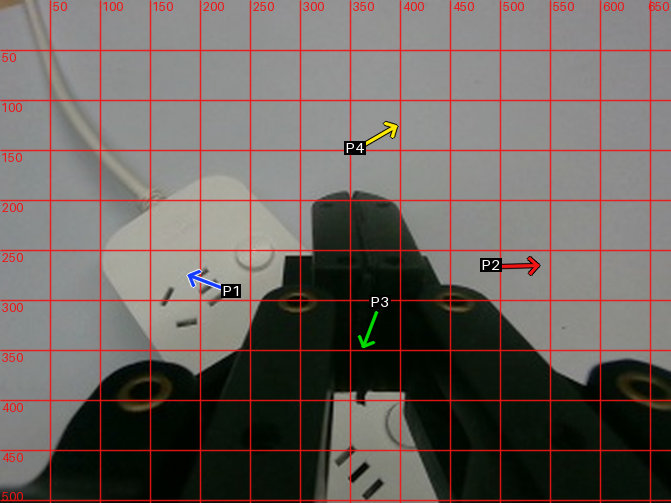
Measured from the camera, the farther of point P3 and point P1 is point P1.
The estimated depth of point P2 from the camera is 21.5 centimetres.
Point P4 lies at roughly 25.8 centimetres from the camera.
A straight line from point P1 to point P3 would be 10.5 centimetres long.
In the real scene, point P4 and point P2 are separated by 10.7 centimetres, point to point.
